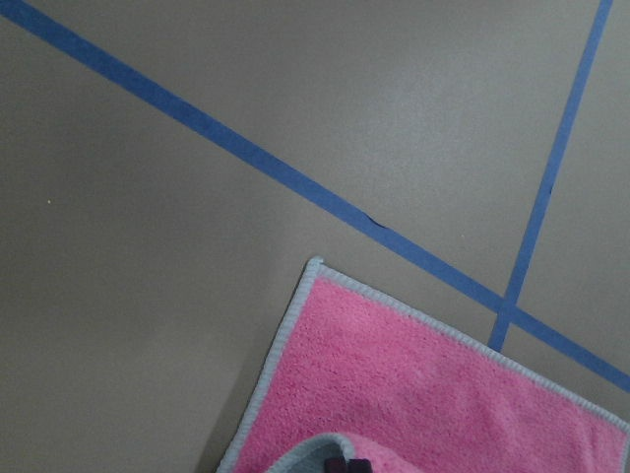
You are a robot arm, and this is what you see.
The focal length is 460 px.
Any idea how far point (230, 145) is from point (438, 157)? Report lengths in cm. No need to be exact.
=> 12
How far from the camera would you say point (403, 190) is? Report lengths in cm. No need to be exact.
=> 25
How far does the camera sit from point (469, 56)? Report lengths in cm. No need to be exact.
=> 27
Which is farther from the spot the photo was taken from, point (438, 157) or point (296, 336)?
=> point (438, 157)
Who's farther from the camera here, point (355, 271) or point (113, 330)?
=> point (355, 271)
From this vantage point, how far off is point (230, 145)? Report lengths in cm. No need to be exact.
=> 22
